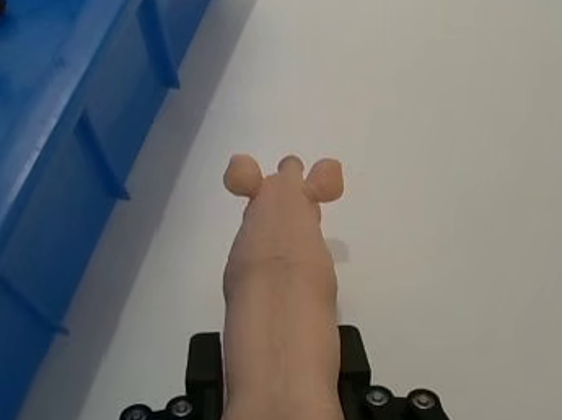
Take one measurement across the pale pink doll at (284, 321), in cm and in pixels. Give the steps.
Actual size ≈ 2.7 cm
Edges: (223, 321), (338, 321)
Apparent size = 338 - 223 = 115 px
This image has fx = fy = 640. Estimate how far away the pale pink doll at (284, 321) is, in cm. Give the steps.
Distance = focal length · actual size / apparent size = 640 · 2.7 / 115 = 15.0 cm
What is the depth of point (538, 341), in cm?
19.1
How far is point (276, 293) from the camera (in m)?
0.153
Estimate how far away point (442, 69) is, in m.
0.239
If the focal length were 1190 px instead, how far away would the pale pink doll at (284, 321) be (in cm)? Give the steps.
Distance = focal length · actual size / apparent size = 1190 · 2.7 / 115 = 27.9 cm
